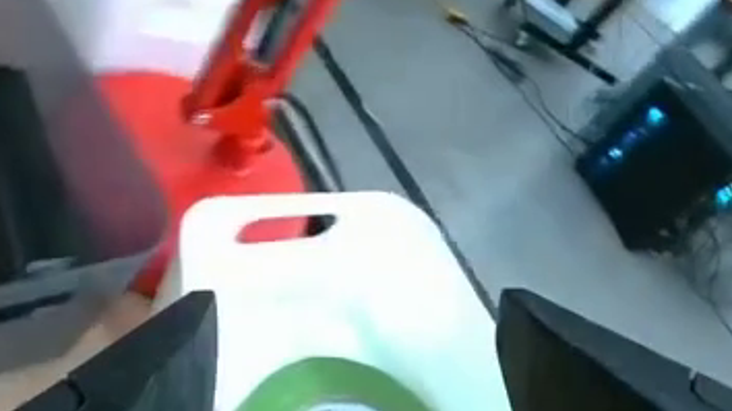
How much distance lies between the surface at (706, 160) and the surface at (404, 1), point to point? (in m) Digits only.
1.46
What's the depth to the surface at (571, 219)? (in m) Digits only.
2.65
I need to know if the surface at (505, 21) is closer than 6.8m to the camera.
Yes
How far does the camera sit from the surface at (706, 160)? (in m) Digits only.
2.55
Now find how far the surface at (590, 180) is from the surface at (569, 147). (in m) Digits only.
0.22
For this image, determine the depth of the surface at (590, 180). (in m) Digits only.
2.92
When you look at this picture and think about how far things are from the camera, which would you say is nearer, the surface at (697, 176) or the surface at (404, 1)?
surface at (697, 176)
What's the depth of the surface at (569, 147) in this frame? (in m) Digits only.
3.07
